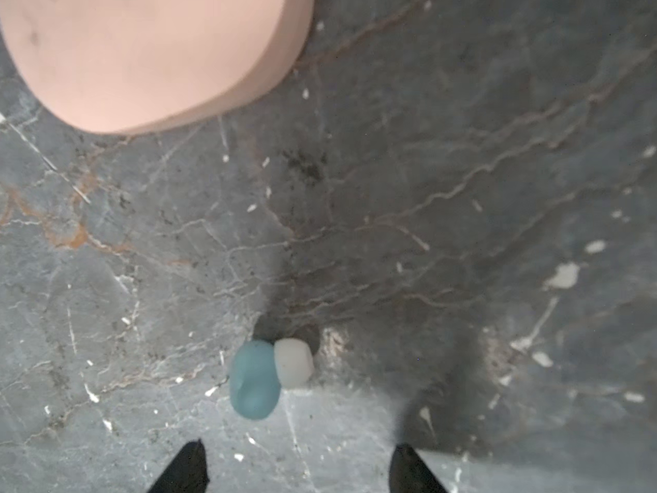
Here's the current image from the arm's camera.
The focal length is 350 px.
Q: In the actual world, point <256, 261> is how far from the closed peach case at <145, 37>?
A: They're about 5.3 cm apart.
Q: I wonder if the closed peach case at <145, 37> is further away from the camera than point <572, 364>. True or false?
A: False.
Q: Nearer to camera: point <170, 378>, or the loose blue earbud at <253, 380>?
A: Closer: the loose blue earbud at <253, 380>
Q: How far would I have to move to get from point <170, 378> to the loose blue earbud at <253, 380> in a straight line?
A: Around 4.3 cm, point to point.
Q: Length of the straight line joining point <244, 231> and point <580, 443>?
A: My estimate is 10.0 cm.
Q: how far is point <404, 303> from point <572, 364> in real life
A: Close to 4.1 cm.
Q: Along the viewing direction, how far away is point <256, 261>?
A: Its depth is about 9.5 cm.
